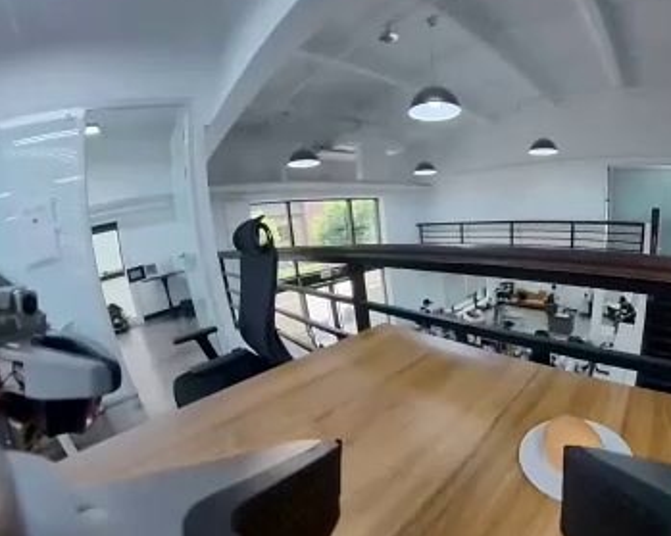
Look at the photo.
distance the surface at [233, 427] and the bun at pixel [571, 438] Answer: about 569 millimetres
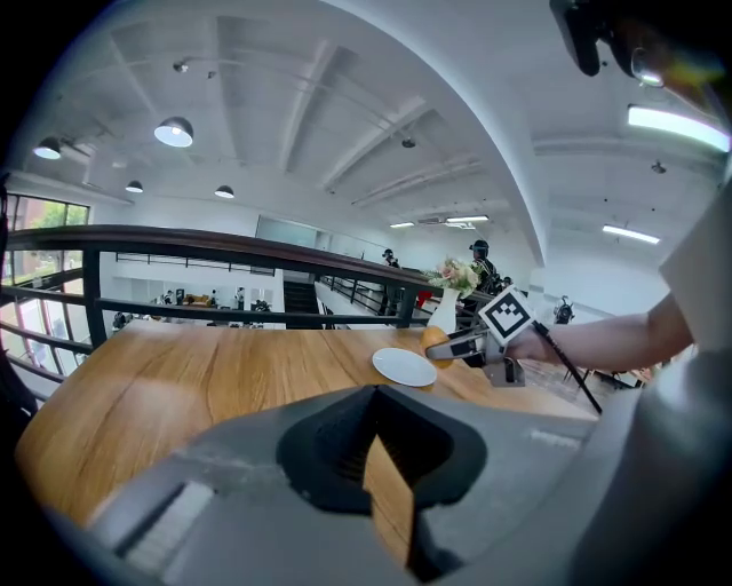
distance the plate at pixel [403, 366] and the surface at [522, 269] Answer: about 5511 millimetres
